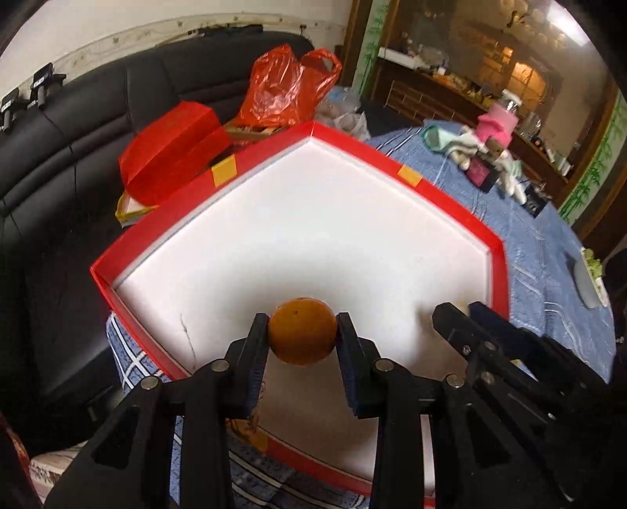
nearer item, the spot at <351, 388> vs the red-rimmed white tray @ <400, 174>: spot at <351, 388>
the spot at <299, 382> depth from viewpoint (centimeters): 11.8
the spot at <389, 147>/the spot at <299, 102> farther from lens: spot at <299, 102>
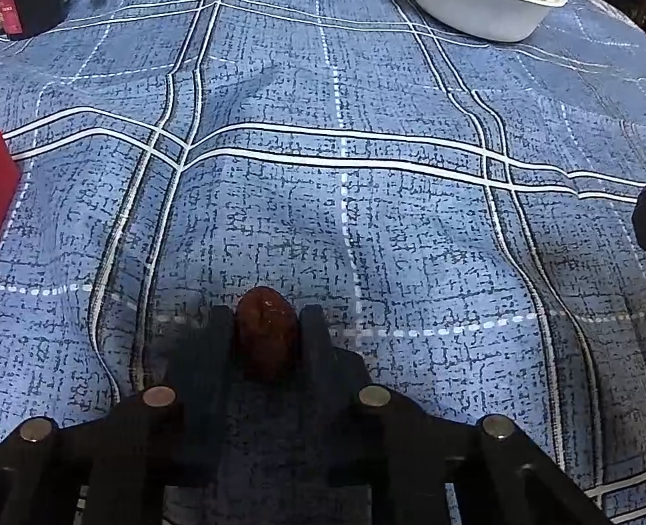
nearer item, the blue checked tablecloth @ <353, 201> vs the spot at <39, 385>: spot at <39, 385>
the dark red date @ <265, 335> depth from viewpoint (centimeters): 11.3
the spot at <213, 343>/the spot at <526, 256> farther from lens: spot at <526, 256>
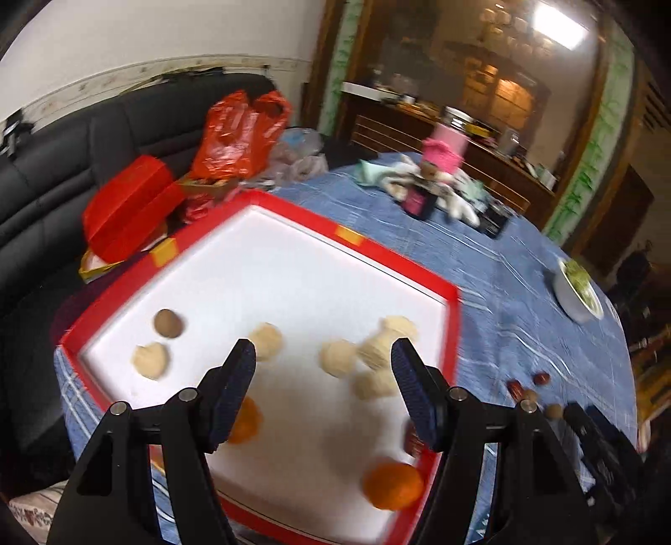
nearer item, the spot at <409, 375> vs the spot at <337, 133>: spot at <409, 375>
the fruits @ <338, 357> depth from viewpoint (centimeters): 17.3
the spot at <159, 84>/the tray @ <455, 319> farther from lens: spot at <159, 84>
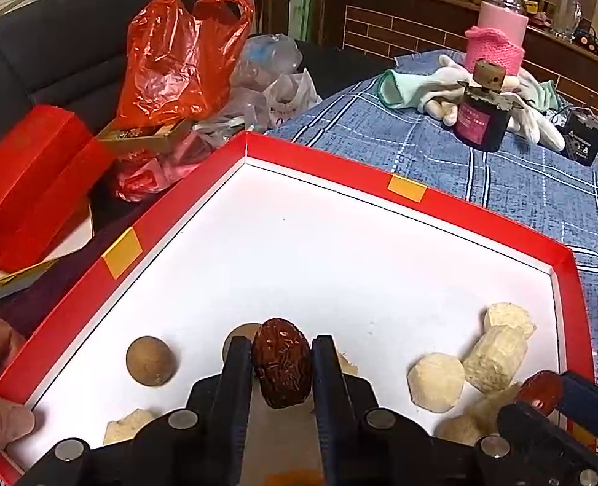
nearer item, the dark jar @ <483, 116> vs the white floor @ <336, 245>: white floor
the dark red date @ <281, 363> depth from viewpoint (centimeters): 11.3
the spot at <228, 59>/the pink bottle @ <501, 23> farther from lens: spot at <228, 59>
